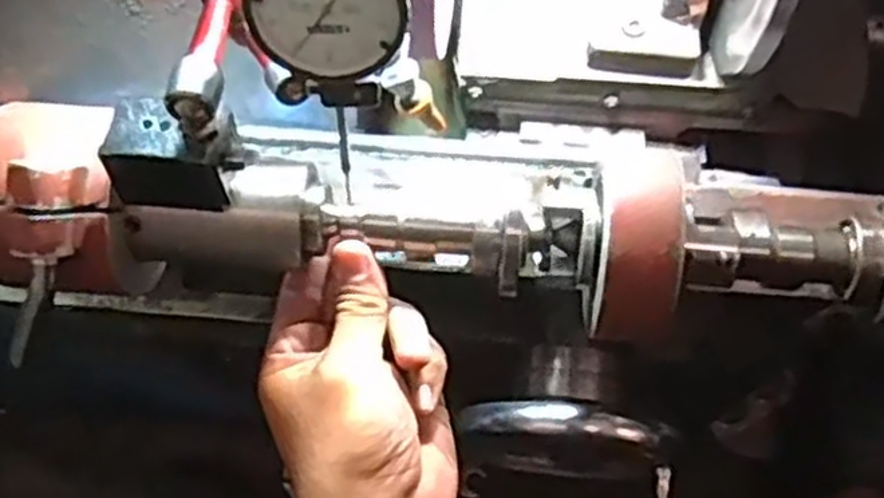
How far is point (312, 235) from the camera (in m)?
0.386
